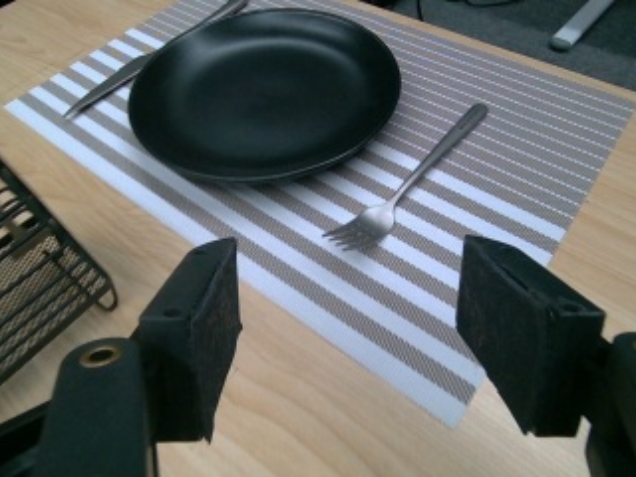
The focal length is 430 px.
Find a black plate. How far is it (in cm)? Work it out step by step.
Position in the image: (265, 94)
Edge pixels: (131, 126), (397, 67)
Apparent size = √((397 − 131)² + (126 − 67)²) = 272 px
Physical size ≈ 20.9 cm
Distance = focal length × physical size ÷ apparent size = 430 × 20.9 ÷ 272 = 33.0 cm
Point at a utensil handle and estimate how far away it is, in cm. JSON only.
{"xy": [470, 120], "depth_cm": 33.4}
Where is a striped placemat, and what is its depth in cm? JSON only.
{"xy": [505, 191], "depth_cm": 29.6}
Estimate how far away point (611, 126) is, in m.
0.325
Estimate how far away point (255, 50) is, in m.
0.389
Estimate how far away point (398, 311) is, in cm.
25.2
